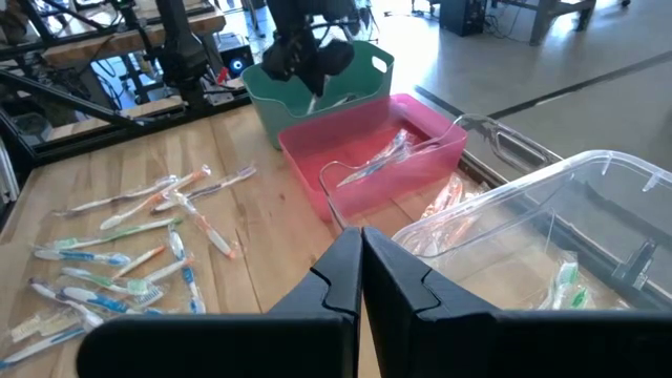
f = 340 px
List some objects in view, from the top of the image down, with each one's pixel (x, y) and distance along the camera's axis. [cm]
- pink plastic bin: [322, 151], 62.5 cm
- toothbrush: [246, 172], 60.7 cm
- toothbrush: [162, 183], 60.7 cm
- toothbrush: [200, 219], 52.6 cm
- toothbrush: [113, 221], 54.4 cm
- clear plastic bin: [589, 229], 36.6 cm
- toothbrush: [72, 243], 51.5 cm
- toothbrush: [112, 258], 47.6 cm
- toothbrush: [172, 268], 44.5 cm
- toothbrush: [133, 287], 42.1 cm
- toothbrush: [85, 296], 41.9 cm
- toothbrush: [196, 303], 40.8 cm
- toothbrush: [92, 319], 38.8 cm
- toothbrush: [61, 337], 39.1 cm

